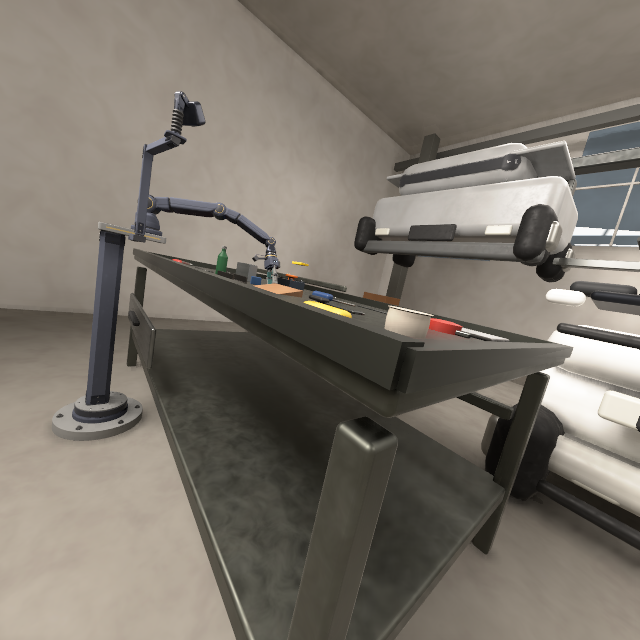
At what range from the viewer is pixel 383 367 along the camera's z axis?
24.1 centimetres

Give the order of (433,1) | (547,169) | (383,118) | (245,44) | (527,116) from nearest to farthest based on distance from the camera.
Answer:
(547,169), (433,1), (245,44), (527,116), (383,118)

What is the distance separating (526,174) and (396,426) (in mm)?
2895

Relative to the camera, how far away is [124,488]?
1024 millimetres

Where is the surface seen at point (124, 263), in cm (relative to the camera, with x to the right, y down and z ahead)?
(-242.9, -70.2, 327.6)

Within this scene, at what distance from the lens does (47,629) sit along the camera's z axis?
0.626 m

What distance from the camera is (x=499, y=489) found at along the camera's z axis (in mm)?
1012

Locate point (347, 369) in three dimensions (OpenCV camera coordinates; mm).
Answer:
(30, 54, 289)

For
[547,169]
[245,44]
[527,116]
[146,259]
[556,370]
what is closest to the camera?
[146,259]

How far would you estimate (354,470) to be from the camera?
0.972 feet

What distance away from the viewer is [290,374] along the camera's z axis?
174.3 centimetres

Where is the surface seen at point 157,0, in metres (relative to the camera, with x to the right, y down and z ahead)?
(-1.793, -3.525, 2.909)

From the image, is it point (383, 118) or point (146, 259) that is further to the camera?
point (383, 118)

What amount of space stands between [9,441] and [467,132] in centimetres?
686.9

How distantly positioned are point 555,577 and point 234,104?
5172mm

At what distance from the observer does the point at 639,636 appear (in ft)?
2.892

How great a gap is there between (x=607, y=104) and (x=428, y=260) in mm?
3131

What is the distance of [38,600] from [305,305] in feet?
3.464

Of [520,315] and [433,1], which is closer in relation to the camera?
[433,1]

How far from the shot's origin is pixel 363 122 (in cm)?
504.4

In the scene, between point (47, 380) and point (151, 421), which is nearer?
point (151, 421)

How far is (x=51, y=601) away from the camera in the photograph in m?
0.674

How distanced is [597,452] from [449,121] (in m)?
5.523
